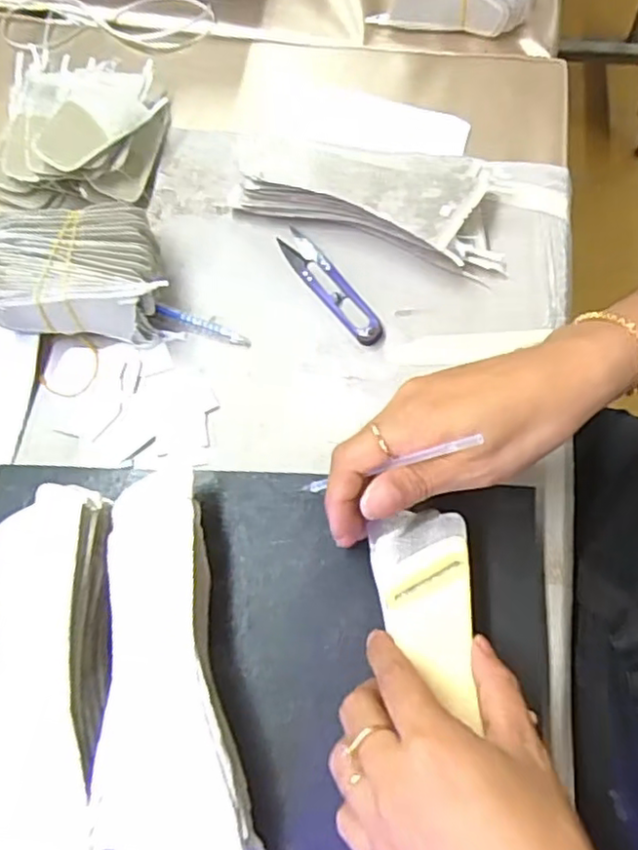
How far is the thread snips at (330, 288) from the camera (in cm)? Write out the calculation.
Opposite edges: (277, 238), (375, 345)
Real span ≈ 9.7 cm
Span in the image = sqrt((375 - 277)^2 + (345 - 238)^2) = 145 px
Focal length ≈ 660 px
Distance from the camera = focal length * real span / span in the image = 660 * 9.7 / 145 = 44.2 cm
